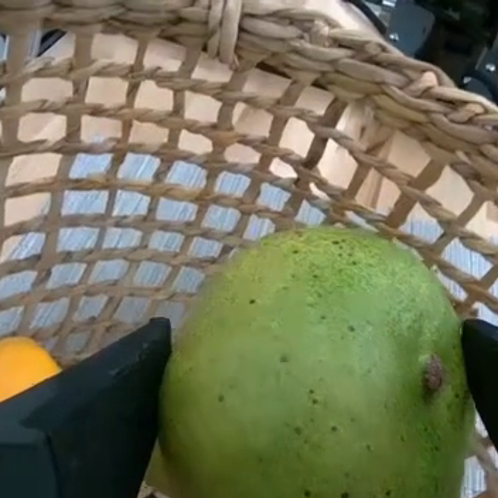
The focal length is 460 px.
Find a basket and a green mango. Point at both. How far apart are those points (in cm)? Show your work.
Basket: at (115, 188), depth ≈ 23.2 cm
Green mango: at (319, 412), depth ≈ 7.5 cm
Gap across the image ≈ 10.9 cm
Depth gap = 23.2 - 7.5 = 15.7 cm
Straight-line distance = √(gap across the image² + depth gap²) = √(10.9² + 15.7²) = 19.1 cm
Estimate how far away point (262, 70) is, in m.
0.190
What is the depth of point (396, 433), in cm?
7.9
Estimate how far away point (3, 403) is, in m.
0.066
